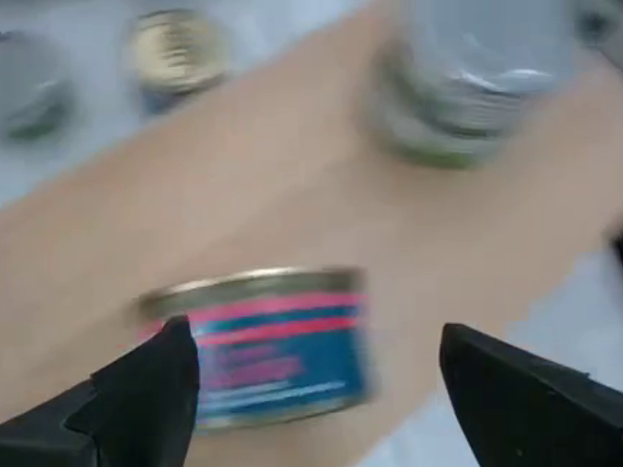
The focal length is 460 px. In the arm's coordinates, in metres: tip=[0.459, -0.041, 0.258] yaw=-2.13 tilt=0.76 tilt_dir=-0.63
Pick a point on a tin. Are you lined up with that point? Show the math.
Tin: at (274, 364)
Where the gripper would land if it went straight down: (301, 379)
Error right in the picture ≈ -0.009 m
Error up in the picture ≈ 0.005 m
Picture right, in the arm's axes = (cos(yaw), sin(yaw)) = (cos(-2.13), sin(-2.13)) = (-0.531, -0.848)
Picture up, in the arm's axes = (-sin(yaw), cos(yaw)) = (0.848, -0.531)
Move = error right × picture right + error up × picture up = -0.009 × (-0.531, -0.848) + 0.005 × (0.848, -0.531) = (0.009, 0.005) m
Target = tip + move = (0.459, -0.041) + (0.009, 0.005) = (0.468, -0.036) m
Length of the move = √(0.009² + 0.005²) = 0.010 m
Lined up (within 0.02 m)? 0.010 < 0.02, so yes
